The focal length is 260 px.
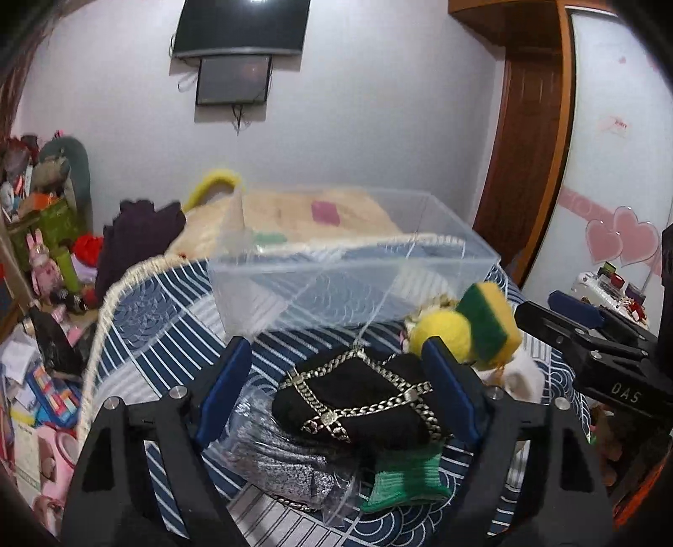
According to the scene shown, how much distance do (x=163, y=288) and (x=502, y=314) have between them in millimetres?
317

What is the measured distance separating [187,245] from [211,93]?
1006 mm

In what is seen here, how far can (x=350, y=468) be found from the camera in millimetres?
122

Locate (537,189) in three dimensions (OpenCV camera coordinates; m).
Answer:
(1.489, -0.617, 1.424)

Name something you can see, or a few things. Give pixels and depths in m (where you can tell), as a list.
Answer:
- metal chain [358, 399]
- blue patterned bedspread [168, 328]: 0.197 m
- yellow-green sponge [488, 324]: 0.172 m
- wooden door [530, 147]: 1.402 m
- clear plastic box [353, 269]
- yellow fuzzy ball [437, 332]

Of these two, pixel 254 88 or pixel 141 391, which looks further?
pixel 254 88

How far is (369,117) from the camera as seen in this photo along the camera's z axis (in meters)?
1.419

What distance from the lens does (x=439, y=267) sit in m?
0.200

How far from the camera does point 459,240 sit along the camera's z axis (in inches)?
10.81

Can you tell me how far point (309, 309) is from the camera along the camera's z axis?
20.4 centimetres

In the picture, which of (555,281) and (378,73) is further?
(378,73)

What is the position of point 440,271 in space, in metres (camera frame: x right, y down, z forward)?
(0.086, -0.001, 0.204)

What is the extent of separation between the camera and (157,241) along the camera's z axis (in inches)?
22.81

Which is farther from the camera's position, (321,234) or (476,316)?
(321,234)

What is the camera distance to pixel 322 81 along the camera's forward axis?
120.6 cm

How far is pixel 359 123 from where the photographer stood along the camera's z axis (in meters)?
1.425

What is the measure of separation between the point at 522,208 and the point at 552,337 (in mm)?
2052

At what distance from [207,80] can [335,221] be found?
1289 mm
